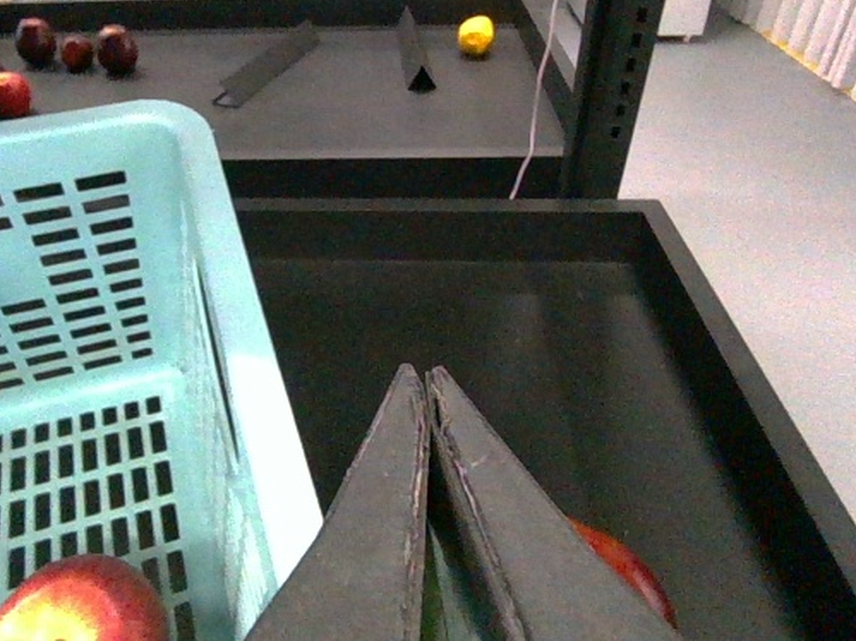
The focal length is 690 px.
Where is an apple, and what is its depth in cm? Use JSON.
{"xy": [81, 597], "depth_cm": 29.8}
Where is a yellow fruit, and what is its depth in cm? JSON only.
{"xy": [477, 31], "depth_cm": 128.8}
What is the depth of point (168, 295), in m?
0.419
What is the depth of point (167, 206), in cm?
38.0
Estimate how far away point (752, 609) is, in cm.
46.5
